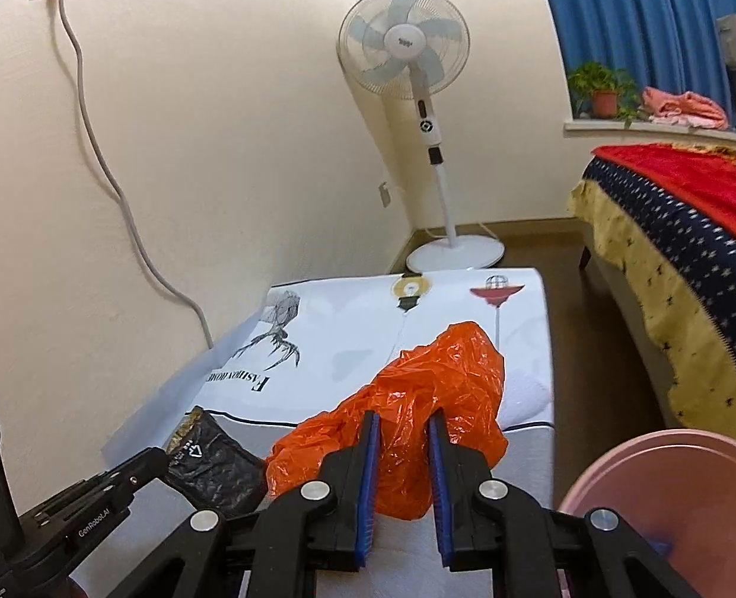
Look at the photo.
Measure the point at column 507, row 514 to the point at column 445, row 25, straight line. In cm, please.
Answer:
132.1
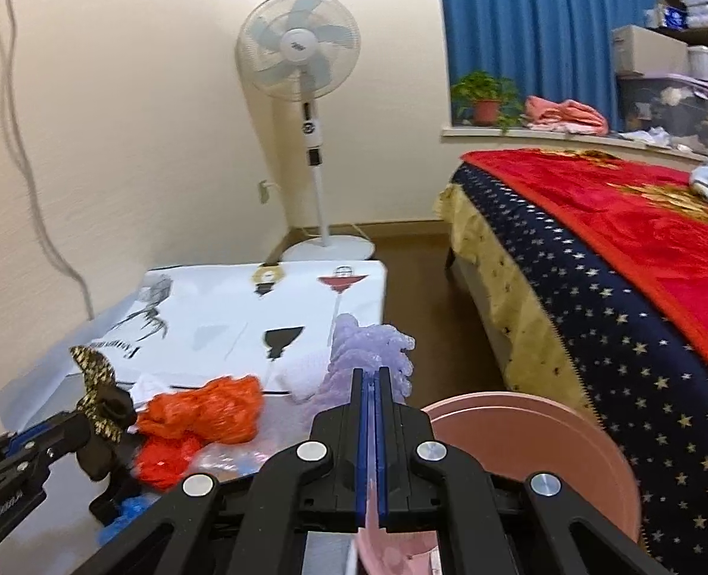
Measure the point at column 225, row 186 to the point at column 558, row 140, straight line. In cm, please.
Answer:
145.1
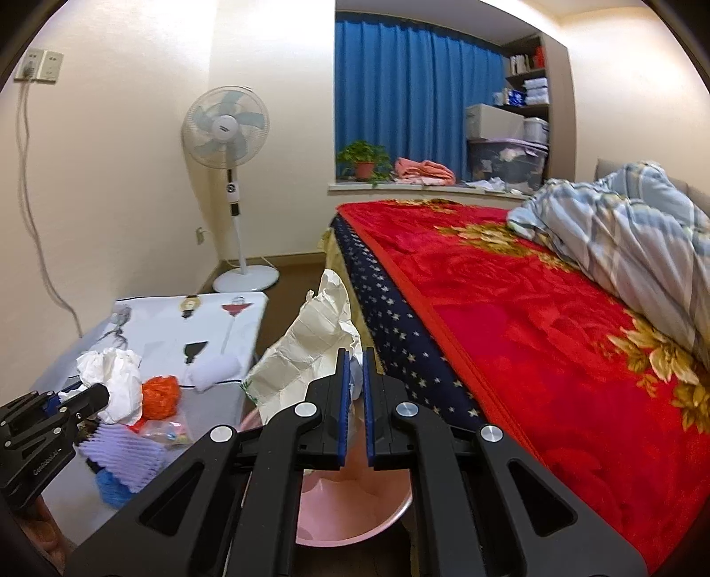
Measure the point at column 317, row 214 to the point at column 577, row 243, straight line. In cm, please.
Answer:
143.6
